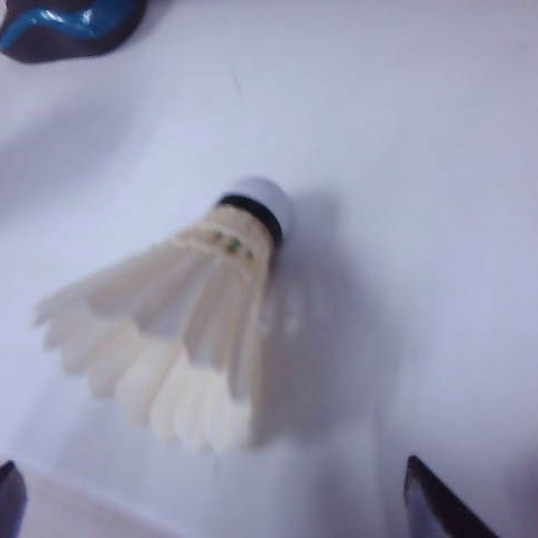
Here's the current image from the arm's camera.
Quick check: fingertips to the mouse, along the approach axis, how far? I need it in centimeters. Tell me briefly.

It's 24.5 cm.

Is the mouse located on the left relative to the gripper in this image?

yes

